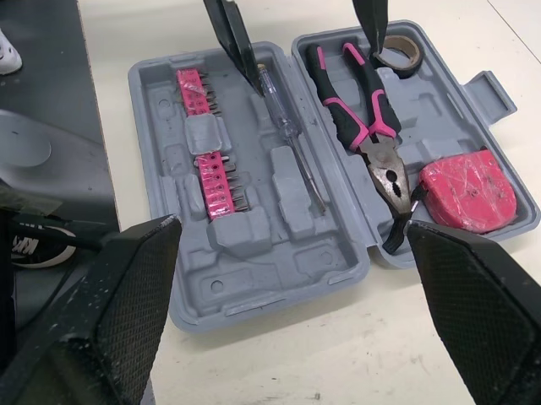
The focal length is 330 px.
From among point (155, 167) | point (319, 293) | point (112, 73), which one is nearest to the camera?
point (319, 293)

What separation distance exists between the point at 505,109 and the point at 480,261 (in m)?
0.225

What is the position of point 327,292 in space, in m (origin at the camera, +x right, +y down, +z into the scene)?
(0.032, 0.050, 0.188)

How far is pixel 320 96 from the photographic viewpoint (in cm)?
25.1

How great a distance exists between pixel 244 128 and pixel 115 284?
199 mm

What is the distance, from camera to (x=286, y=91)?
0.245 m

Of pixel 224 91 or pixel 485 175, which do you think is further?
pixel 224 91

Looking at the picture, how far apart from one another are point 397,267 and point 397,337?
4.5cm

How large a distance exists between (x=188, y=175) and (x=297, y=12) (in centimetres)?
20.6

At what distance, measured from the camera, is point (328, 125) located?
23.4 centimetres

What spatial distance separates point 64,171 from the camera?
0.324 m

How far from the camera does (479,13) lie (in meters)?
0.331

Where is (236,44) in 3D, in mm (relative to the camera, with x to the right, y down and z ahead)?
(-19, -87, 179)

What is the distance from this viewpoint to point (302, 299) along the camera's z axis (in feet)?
0.610

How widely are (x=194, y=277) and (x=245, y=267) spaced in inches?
1.24

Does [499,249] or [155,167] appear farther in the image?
[155,167]

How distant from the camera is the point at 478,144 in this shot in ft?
0.809

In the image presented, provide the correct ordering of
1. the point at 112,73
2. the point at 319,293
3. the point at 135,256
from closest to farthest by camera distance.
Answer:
the point at 135,256
the point at 319,293
the point at 112,73

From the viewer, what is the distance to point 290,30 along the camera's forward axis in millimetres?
300

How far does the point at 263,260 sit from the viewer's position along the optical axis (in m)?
0.210

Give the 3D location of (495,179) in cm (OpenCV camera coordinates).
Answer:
(15.5, -1.7, 22.5)

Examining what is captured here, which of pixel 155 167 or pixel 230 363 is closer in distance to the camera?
pixel 230 363

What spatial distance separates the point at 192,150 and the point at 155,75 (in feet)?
0.252
